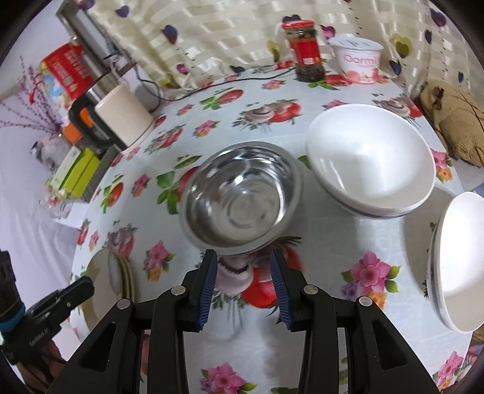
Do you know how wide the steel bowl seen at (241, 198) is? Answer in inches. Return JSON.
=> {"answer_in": 4.9}
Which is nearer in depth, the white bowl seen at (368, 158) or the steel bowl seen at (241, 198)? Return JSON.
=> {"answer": "white bowl"}
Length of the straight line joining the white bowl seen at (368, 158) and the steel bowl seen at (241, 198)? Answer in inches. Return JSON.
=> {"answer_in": 5.8}
